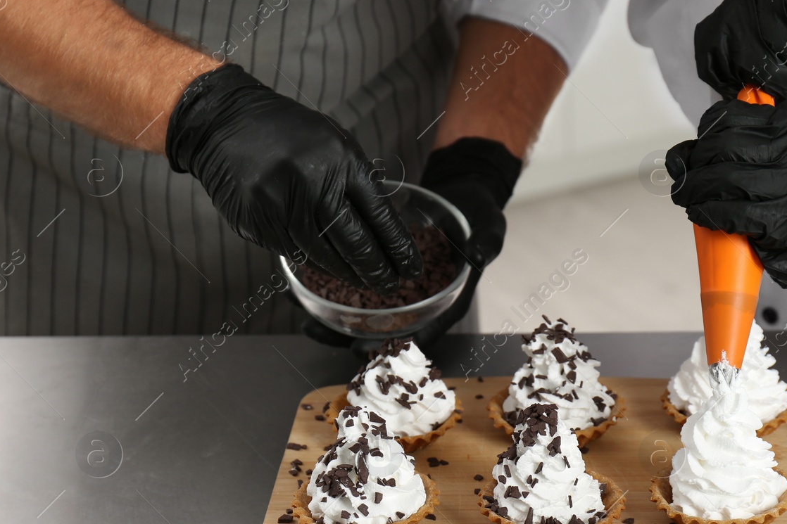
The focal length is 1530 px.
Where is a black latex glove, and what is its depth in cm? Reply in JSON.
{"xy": [290, 179], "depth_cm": 86.5}
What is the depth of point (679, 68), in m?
1.063
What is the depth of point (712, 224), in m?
0.842
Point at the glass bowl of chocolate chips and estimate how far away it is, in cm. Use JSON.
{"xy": [410, 295], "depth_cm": 96.1}
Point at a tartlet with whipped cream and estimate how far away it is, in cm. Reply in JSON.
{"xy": [723, 469], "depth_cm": 82.8}
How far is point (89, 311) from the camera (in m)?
1.133
